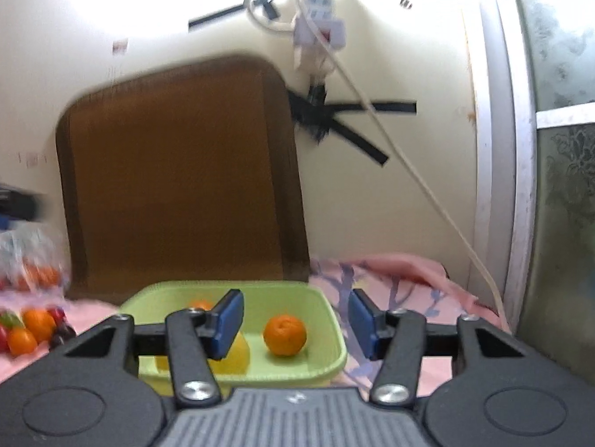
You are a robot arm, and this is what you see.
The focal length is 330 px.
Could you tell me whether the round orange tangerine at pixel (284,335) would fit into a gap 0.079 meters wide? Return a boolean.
true
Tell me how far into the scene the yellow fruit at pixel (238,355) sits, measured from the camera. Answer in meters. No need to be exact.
Its depth is about 0.21 meters.
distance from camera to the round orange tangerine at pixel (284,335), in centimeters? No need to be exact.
I'd say 28 centimeters.
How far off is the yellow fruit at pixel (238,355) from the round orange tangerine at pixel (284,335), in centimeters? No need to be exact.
Roughly 7 centimeters in a straight line.
